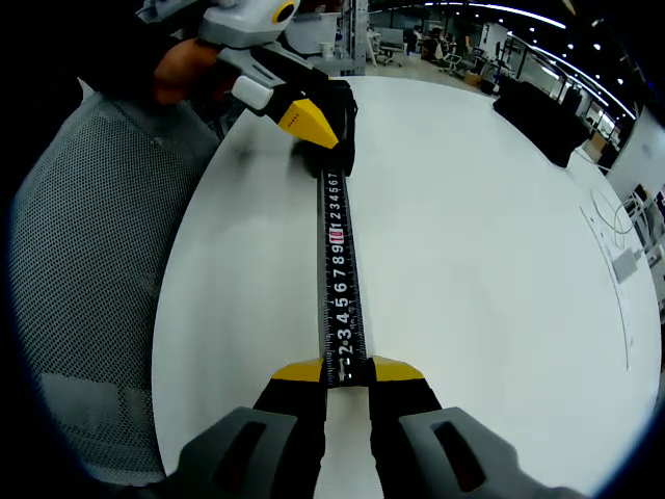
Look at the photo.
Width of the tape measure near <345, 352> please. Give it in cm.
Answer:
2.3 centimetres
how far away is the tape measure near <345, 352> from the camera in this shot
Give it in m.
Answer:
0.115 metres
